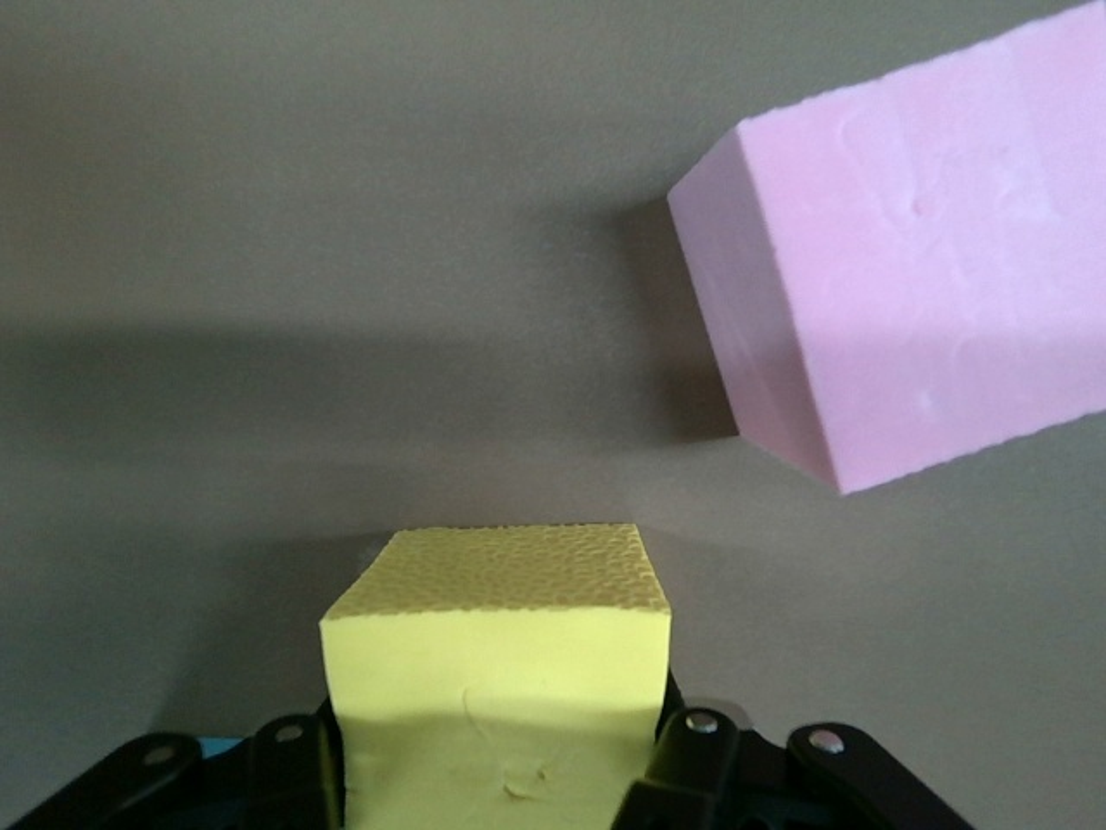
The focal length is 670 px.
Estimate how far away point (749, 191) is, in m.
0.108
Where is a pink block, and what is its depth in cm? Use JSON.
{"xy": [892, 237], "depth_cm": 10.6}
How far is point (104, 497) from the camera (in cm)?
17.1
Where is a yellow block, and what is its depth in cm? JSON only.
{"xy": [496, 656], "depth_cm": 11.0}
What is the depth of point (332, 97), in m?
0.158
